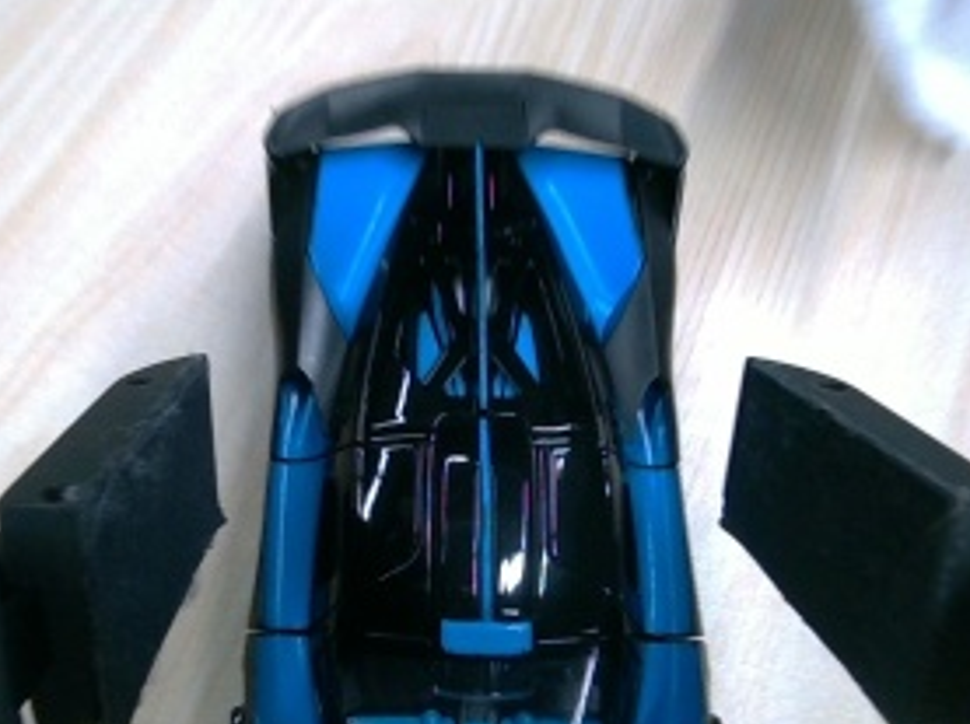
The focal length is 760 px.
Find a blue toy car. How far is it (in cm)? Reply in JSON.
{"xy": [474, 641], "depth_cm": 9.9}
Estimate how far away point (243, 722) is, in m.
0.10
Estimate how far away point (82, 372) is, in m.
0.14
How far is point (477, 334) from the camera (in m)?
0.12
